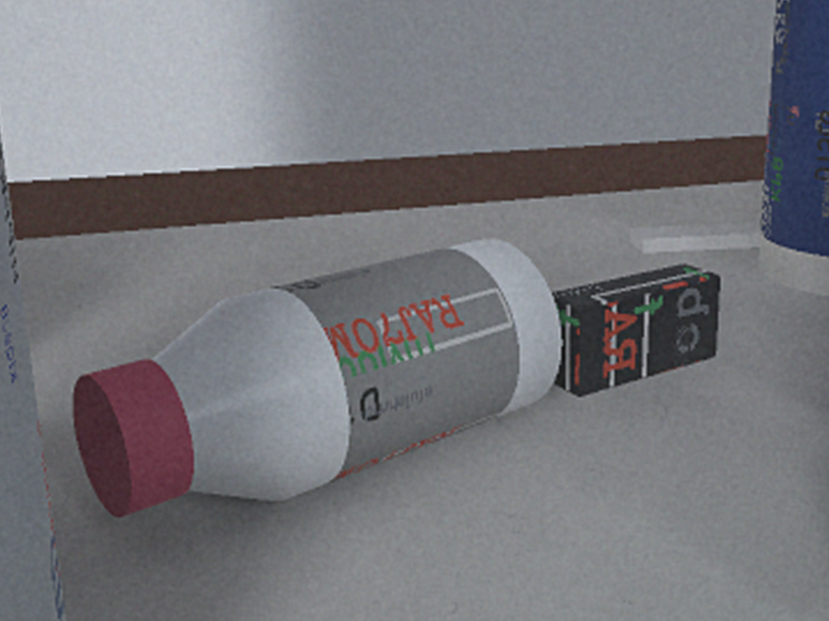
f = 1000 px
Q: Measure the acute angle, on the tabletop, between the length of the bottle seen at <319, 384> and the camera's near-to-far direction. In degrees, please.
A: 53
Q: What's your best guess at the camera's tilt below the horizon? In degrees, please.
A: 19
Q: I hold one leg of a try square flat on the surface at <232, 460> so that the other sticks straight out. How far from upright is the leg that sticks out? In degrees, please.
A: 77
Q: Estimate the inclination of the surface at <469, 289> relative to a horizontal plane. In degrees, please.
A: 39
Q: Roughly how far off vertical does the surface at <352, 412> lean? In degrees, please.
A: 3
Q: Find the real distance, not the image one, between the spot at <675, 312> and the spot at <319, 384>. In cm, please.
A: 12.6
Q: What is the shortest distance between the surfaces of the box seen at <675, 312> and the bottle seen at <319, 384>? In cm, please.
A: 1.8
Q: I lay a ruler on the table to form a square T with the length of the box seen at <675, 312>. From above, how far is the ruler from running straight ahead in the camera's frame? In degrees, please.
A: 29
